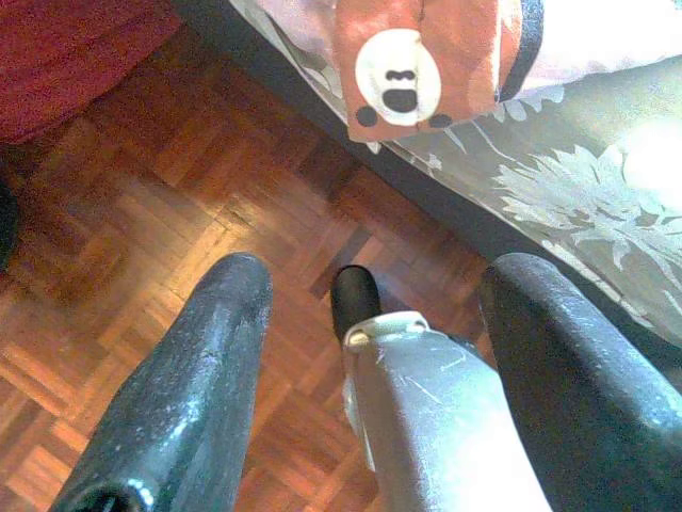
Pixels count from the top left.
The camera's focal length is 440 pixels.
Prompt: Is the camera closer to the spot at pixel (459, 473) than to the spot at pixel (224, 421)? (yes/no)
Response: no

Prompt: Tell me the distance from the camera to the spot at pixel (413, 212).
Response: 0.65 m

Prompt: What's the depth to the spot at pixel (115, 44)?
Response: 0.53 m

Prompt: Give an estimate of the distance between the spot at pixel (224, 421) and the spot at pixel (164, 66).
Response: 0.68 m

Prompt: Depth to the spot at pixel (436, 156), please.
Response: 0.36 m

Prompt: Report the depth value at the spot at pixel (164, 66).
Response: 0.63 m

